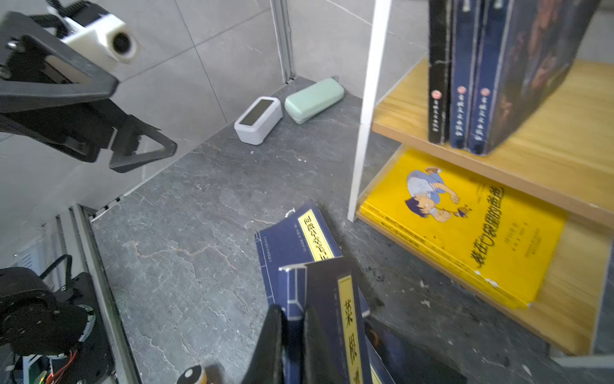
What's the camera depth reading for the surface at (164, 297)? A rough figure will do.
37cm
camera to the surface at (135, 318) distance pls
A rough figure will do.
36cm
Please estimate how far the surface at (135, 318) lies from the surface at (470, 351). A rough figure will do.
49cm
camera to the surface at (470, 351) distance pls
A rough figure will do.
27cm
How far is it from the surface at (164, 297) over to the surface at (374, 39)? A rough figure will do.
45cm
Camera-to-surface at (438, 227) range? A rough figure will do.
30cm
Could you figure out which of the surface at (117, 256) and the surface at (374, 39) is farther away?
the surface at (117, 256)
